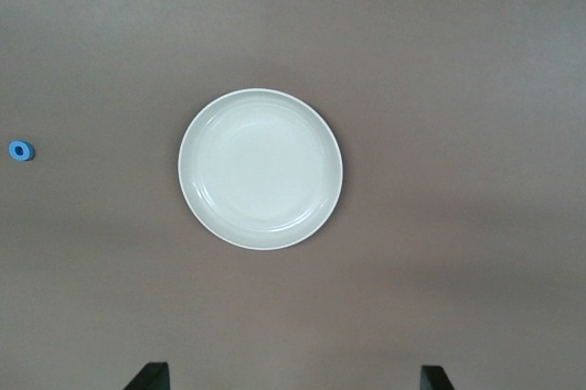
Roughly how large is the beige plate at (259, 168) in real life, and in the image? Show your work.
Actual size ≈ 20.1 cm
Edges: (178, 169), (343, 169)
Size in the image = 343 - 178 = 165 px
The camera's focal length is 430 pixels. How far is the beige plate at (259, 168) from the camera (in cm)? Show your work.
Distance from the camera = focal length · actual size / size in the image = 430 · 20.1 / 165 = 52.4 cm
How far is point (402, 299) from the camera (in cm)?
59.7
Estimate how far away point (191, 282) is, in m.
0.590
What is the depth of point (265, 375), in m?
0.636
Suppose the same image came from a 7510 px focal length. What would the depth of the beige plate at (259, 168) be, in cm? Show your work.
Distance from the camera = focal length · actual size / size in the image = 7510 · 20.1 / 165 = 914.9 cm
